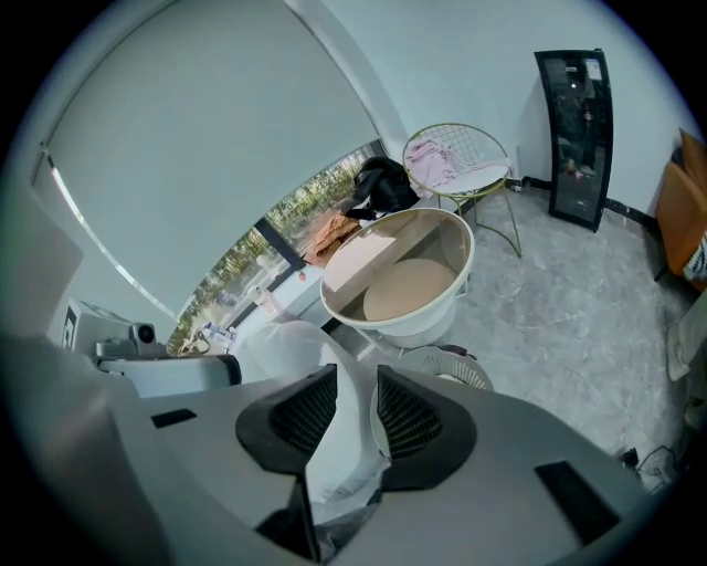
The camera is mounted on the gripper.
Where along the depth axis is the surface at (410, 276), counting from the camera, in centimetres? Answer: 82.7 centimetres.
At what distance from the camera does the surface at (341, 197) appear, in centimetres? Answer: 118.3 centimetres.
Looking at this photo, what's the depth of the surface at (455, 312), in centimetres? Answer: 75.4 centimetres.
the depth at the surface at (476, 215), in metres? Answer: 1.085 metres.
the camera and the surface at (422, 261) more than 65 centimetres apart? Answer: Yep.
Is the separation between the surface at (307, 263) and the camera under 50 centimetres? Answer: Nope.
